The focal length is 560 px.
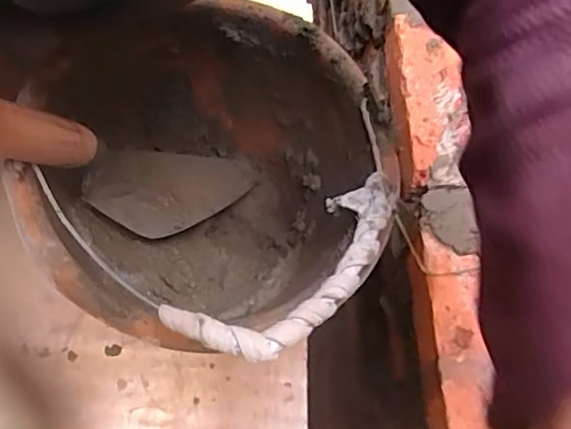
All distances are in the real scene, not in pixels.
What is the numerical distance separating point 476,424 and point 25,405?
327mm

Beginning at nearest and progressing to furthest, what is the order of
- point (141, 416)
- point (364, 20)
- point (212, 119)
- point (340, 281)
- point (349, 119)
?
point (340, 281), point (349, 119), point (141, 416), point (212, 119), point (364, 20)

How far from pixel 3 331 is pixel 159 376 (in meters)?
0.137

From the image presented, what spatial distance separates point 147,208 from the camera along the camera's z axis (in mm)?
401

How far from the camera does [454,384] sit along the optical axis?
1.387 feet

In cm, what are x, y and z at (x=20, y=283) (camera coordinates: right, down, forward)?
(-23.1, 6.1, 45.8)

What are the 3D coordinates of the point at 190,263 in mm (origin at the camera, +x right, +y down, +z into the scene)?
(-74, 37, 422)

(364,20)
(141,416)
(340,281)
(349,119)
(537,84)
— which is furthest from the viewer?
(364,20)

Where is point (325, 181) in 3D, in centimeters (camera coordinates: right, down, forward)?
(2.7, -2.5, 42.3)

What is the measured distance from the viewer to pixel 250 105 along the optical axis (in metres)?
0.458

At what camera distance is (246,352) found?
270 mm

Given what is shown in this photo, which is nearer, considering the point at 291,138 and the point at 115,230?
the point at 115,230

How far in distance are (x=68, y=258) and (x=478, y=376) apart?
0.960 ft

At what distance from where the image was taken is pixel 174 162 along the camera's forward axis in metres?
0.458

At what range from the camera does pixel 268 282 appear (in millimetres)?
410

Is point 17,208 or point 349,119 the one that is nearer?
point 17,208

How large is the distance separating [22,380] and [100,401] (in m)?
0.065

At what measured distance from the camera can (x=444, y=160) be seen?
0.496 m

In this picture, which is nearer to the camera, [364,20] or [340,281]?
[340,281]

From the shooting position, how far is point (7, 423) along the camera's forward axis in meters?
0.412

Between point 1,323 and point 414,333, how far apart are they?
339mm

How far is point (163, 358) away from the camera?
17.78 inches
